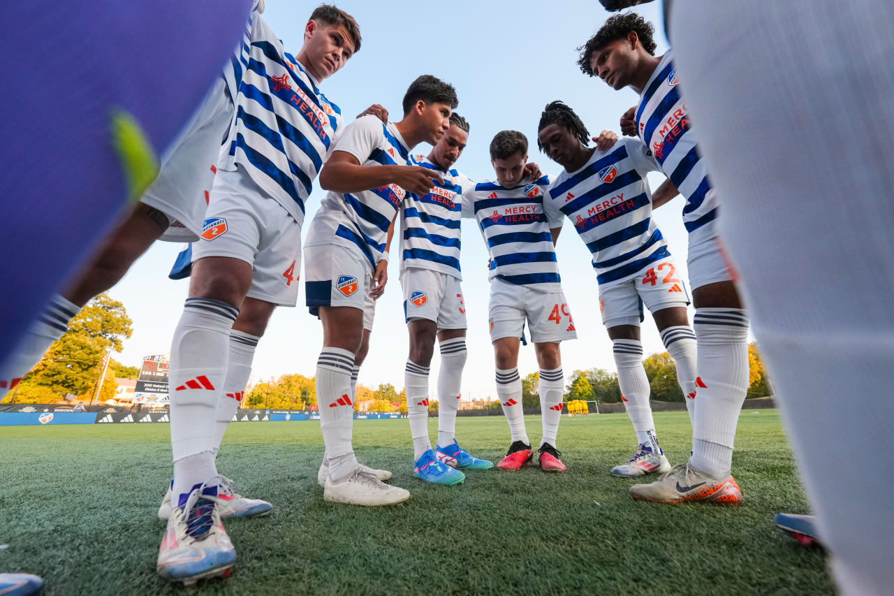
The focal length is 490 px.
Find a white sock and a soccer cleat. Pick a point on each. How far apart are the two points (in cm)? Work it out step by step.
White sock: at (197, 388), depth ~ 109.5 cm
Soccer cleat: at (689, 488), depth ~ 125.6 cm
Offset in the image plane ~ 120.1 cm
Depth offset = 125.6 - 109.5 = 16.1 cm
Straight-line distance = sqrt(offset in the image plane**2 + depth offset**2) = sqrt(120.1**2 + 16.1**2) = 121.2 cm
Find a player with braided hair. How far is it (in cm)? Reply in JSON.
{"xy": [623, 260], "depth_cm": 203.0}
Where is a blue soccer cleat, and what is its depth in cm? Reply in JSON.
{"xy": [460, 458], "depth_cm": 207.4}
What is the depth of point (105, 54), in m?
0.49
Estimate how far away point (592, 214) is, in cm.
213.2
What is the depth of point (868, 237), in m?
0.44
